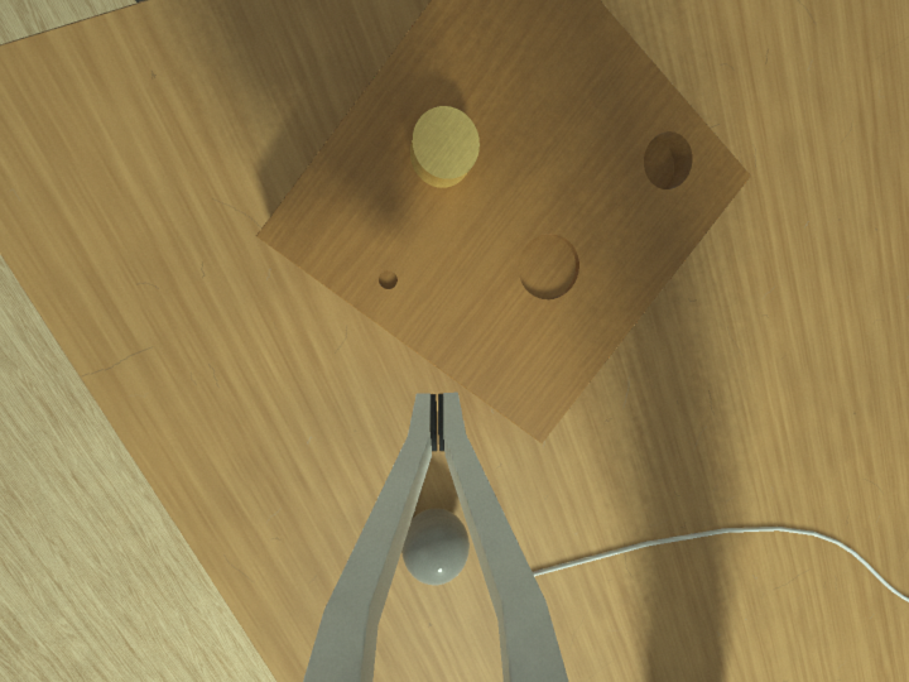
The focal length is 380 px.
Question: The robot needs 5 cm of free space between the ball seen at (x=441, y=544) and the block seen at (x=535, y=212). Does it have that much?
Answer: yes

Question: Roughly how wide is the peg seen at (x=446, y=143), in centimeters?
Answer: 3 cm

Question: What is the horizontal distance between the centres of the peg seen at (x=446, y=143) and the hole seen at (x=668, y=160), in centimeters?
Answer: 13 cm

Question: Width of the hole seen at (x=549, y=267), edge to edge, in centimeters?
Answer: 4 cm

